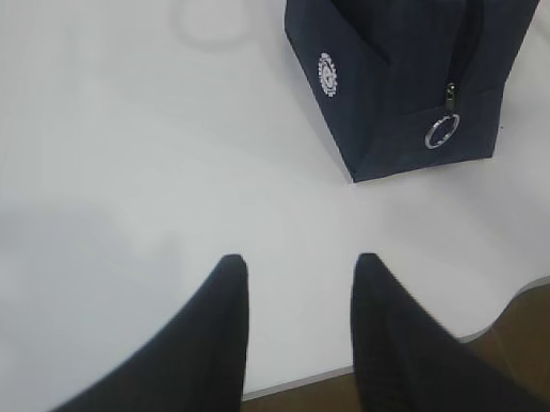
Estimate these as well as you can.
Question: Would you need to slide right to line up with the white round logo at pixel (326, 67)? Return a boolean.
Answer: true

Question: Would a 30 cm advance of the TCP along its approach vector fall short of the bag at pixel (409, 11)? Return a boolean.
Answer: false

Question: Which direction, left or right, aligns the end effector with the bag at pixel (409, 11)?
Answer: right

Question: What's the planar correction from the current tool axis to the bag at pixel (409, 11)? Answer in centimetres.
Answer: right: 6 cm; up: 4 cm

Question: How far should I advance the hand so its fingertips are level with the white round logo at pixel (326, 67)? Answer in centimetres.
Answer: 30 cm

